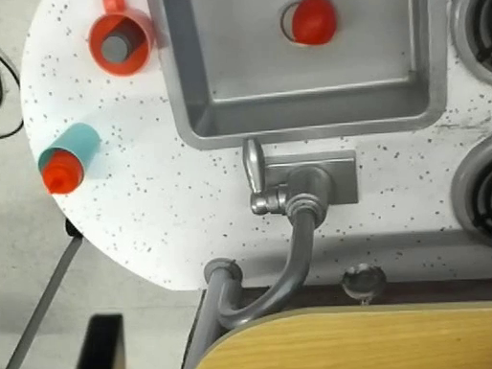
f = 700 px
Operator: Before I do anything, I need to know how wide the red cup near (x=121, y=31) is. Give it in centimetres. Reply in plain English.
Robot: About 5.5 cm.
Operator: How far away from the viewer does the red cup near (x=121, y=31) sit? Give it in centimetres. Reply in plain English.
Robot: Close to 60.1 cm.
